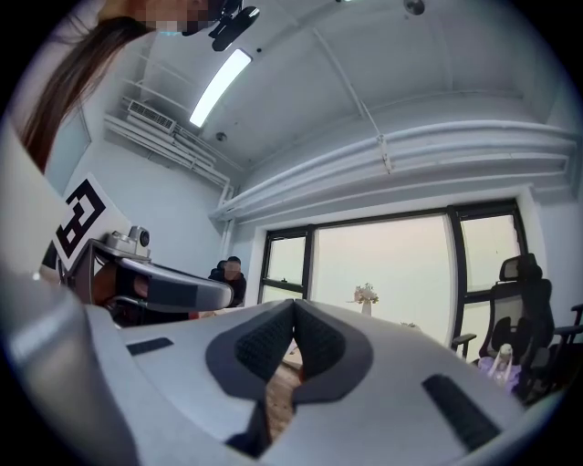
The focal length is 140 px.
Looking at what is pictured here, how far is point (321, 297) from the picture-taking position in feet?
5.425

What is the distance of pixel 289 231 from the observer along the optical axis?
221.3cm

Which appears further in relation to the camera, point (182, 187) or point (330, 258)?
point (182, 187)

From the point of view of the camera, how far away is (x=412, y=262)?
110.9 centimetres

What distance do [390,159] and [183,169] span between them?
129.34 inches

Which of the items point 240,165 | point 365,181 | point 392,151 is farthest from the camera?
point 240,165

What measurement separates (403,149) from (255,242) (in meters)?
2.277

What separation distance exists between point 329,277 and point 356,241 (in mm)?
563

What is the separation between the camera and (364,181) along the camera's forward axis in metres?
1.238

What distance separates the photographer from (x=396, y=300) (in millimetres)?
1110

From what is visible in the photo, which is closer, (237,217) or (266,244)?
(266,244)

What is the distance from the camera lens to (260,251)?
93.61 inches

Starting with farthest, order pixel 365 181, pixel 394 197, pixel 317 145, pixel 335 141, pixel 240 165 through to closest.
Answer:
pixel 240 165 > pixel 317 145 > pixel 335 141 > pixel 365 181 > pixel 394 197

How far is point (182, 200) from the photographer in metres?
2.187

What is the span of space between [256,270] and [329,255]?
4.123 ft

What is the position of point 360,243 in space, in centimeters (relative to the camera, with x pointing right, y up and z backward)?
(82.5, -12.1, -153.2)

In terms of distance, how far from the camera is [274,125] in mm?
1898

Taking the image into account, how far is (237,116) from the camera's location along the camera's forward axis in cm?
173.8

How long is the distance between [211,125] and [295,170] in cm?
203.0

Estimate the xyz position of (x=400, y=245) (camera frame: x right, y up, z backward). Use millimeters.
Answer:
(1154, -138, -1235)

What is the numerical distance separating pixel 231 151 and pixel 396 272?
11.012ft

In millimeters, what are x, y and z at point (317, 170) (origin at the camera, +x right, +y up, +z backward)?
(236, 568, -1164)

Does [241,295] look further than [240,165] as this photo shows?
No
